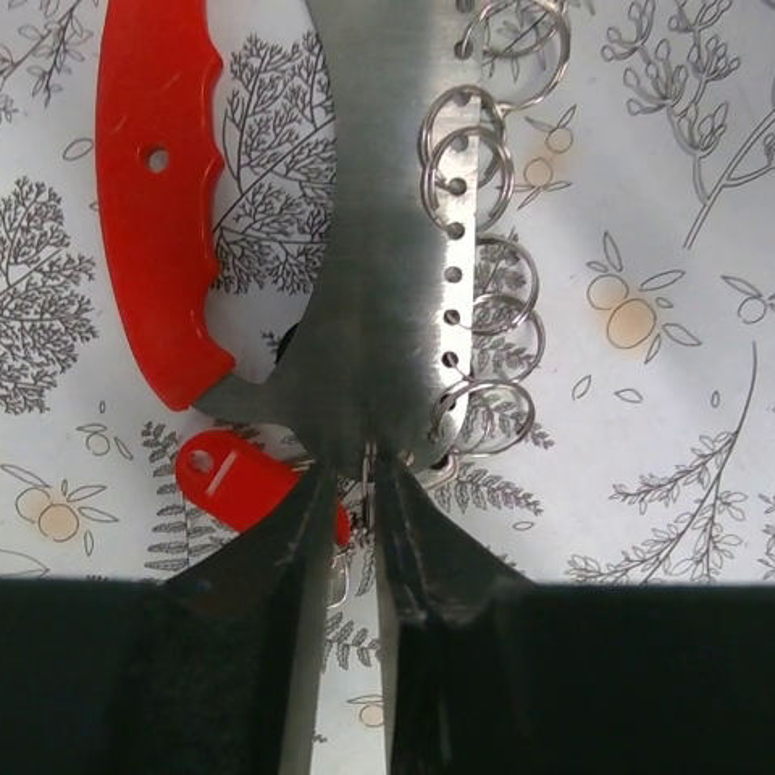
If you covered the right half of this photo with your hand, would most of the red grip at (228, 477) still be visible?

Yes

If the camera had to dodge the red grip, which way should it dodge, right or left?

Right

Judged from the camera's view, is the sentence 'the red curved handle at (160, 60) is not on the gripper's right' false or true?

True

